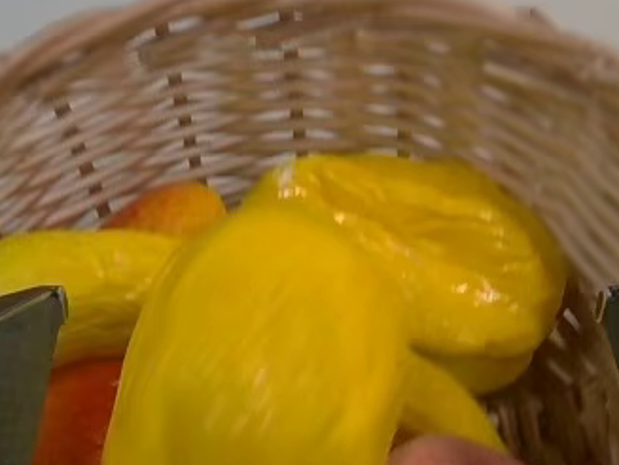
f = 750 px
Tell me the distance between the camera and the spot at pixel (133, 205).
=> That's 199mm.
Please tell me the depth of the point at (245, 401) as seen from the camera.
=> Roughly 113mm.
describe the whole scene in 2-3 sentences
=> The camera looks into a light brown woven basket holding several yellow fruit-like objects, with red and orange ones partly hidden on the left. A large smooth yellow one is in front, and a shiny, wrinkled-looking yellow one sits behind it. Dark gripper tips poke in at the left and right edges.
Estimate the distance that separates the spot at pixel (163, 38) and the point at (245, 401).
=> Estimated: 113mm.
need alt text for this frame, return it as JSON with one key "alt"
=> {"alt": "Wrist camera view of shiny yellow and red-orange fruit-like items in a woven basket"}
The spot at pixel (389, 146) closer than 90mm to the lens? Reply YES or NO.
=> NO
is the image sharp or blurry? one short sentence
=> It's fairly soft, with visible blur on the front yellow object and parts of the basket.
